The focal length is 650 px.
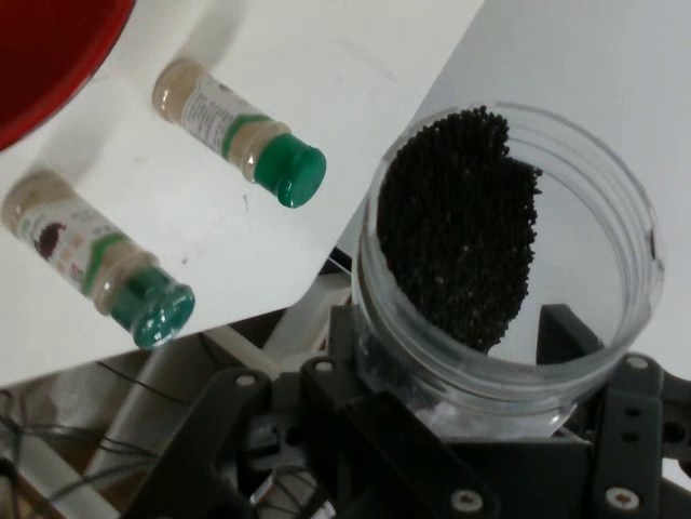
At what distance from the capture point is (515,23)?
86.6cm

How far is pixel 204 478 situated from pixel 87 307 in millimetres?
370

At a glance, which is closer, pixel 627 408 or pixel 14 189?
pixel 627 408

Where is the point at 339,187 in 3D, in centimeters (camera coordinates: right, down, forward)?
(-0.8, -7.6, 69.4)

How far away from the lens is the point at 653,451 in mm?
107

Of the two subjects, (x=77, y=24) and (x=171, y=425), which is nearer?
(x=77, y=24)

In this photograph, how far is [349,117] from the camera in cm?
61.1

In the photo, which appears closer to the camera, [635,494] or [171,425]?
[635,494]

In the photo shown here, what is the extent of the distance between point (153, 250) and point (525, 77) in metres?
0.615

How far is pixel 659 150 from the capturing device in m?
0.821

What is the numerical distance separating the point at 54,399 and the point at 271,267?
3.090 ft

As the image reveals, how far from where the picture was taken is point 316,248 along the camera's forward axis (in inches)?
29.32

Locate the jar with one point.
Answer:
[507,250]

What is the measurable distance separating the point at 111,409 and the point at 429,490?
5.144ft

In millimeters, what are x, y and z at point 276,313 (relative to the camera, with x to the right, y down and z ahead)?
(-144, 113, 1342)

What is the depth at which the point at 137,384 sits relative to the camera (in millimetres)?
1332

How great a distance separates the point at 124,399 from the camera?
1495 millimetres

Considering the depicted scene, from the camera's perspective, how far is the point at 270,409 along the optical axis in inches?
5.41
